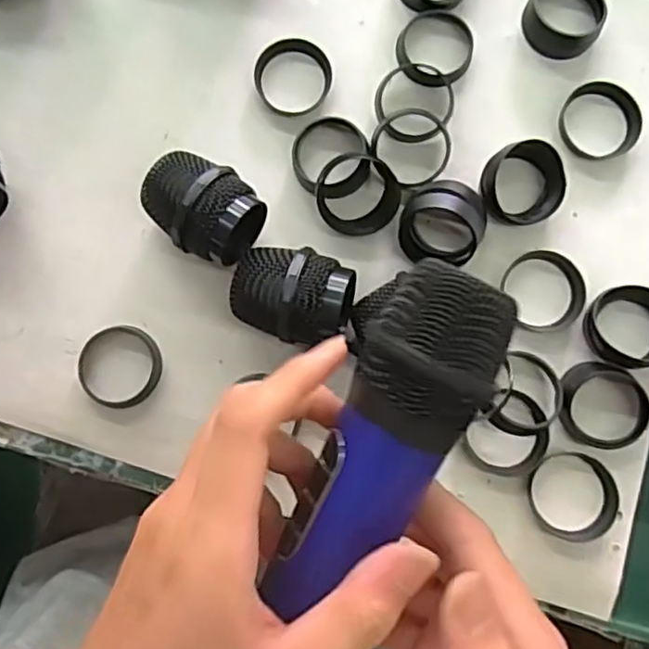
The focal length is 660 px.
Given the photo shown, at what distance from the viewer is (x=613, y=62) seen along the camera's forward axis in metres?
0.384

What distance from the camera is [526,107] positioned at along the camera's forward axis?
37.9 cm

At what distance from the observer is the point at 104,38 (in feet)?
1.211

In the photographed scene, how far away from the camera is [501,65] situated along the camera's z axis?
38.1 cm

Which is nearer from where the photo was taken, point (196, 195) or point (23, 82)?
point (196, 195)

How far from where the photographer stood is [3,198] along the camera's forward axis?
34.3 cm

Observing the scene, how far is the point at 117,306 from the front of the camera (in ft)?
1.188

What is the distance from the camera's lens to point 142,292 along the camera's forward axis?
36.4 centimetres

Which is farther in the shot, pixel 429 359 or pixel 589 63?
pixel 589 63

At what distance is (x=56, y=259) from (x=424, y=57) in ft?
0.779

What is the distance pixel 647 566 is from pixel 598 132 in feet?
0.770

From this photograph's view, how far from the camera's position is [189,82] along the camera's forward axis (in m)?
0.372

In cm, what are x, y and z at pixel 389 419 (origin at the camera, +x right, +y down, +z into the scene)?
(2.2, 3.2, 23.4)

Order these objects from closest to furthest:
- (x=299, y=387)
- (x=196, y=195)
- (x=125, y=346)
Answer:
(x=299, y=387)
(x=196, y=195)
(x=125, y=346)

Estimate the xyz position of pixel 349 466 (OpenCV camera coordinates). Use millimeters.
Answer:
(8, 48, 237)

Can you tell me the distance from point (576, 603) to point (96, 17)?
41.7cm

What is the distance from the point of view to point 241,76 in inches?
14.68

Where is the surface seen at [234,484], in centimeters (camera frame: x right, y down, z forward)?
(-2.8, 4.7, 20.5)

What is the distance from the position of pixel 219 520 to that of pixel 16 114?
0.280 m

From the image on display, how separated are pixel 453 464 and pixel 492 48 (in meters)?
0.238

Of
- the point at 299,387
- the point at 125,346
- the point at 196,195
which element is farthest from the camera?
the point at 125,346

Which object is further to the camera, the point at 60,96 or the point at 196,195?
the point at 60,96

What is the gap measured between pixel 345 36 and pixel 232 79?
0.072 metres
